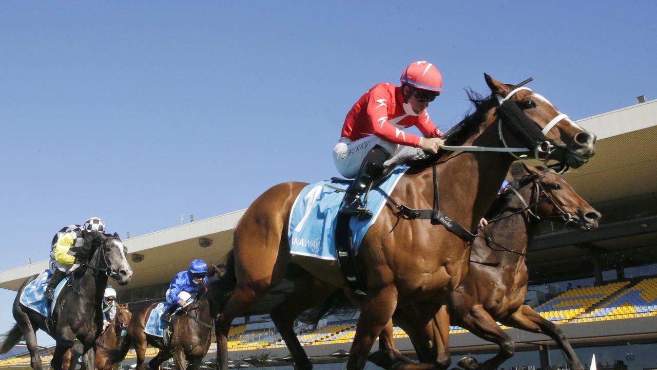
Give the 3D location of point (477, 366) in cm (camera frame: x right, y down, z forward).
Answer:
(144, 175, 614)

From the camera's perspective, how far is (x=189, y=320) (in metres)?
11.5

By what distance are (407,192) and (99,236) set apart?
504 cm

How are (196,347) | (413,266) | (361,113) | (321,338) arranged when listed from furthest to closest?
1. (321,338)
2. (196,347)
3. (361,113)
4. (413,266)

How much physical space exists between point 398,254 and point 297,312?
71.0 inches

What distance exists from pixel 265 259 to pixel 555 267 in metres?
21.3

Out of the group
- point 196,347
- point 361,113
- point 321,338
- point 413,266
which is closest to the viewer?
point 413,266

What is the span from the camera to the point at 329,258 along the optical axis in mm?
5043

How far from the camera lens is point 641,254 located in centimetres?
2241

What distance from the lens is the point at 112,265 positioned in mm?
8094

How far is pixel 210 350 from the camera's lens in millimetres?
22406

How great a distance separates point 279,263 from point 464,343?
12979 millimetres

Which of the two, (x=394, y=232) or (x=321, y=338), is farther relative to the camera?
(x=321, y=338)

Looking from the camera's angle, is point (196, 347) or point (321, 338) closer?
point (196, 347)

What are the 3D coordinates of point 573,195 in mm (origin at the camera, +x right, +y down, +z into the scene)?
(3097, 127, 8078)

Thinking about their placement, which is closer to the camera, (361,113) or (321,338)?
(361,113)

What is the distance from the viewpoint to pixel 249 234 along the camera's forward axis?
5648mm

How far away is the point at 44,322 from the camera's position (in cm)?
887

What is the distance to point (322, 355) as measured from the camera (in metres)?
20.0

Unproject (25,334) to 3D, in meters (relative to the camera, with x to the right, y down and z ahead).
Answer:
(-4.43, 2.18, 9.34)

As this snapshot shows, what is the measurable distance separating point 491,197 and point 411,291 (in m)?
0.99

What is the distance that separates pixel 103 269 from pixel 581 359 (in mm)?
13660

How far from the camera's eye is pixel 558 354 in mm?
17062
